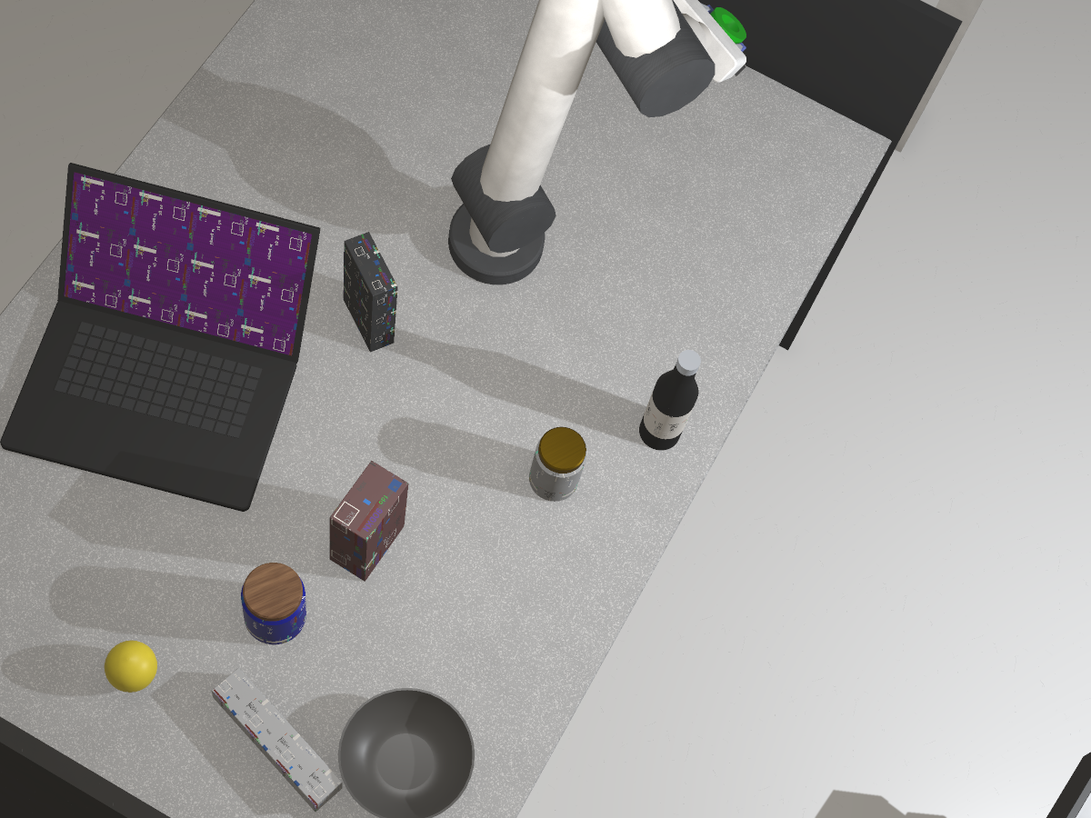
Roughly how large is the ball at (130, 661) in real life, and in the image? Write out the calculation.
Physical span ≈ 6.5 cm
Endpoints: (130, 640), (130, 692)
Span in pixels = 692 - 640 = 52 px
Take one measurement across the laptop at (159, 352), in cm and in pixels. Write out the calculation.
Physical span ≈ 40.0 cm
Endpoints: (126, 481), (200, 196)
Span in pixels = √((200 - 126)² + (481 - 196)²) = 294 px
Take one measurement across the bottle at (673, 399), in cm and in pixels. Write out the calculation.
Physical span ≈ 5.8 cm
Endpoints: (652, 391), (692, 407)
Span in pixels = √((692 - 652)² + (407 - 391)²) = 43 px
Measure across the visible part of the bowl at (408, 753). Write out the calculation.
Physical span ≈ 17.3 cm
Endpoints: (338, 753), (474, 753)
Span in pixels = 474 - 338 = 136 px
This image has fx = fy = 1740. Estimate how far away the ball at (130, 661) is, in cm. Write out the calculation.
Depth = focal length · physical span / span in pixels = 1740 · 6.5 / 52 = 217.5 cm
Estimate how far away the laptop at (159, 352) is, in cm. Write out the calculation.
Depth = focal length · physical span / span in pixels = 1740 · 40.0 / 294 = 236.7 cm
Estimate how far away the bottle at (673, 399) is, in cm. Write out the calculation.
Depth = focal length · physical span / span in pixels = 1740 · 5.8 / 43 = 234.7 cm
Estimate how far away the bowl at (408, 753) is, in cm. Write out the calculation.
Depth = focal length · physical span / span in pixels = 1740 · 17.3 / 136 = 221.3 cm
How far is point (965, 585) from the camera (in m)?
3.240
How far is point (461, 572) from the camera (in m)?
2.368
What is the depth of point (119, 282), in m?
2.428
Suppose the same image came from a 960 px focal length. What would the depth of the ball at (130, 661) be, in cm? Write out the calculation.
Depth = focal length · physical span / span in pixels = 960 · 6.5 / 52 = 120.0 cm
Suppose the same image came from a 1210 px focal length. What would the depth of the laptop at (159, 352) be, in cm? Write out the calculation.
Depth = focal length · physical span / span in pixels = 1210 · 40.0 / 294 = 164.6 cm
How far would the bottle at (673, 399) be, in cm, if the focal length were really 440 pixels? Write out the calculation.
Depth = focal length · physical span / span in pixels = 440 · 5.8 / 43 = 59.3 cm
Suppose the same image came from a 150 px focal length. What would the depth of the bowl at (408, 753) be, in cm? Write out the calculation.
Depth = focal length · physical span / span in pixels = 150 · 17.3 / 136 = 19.1 cm
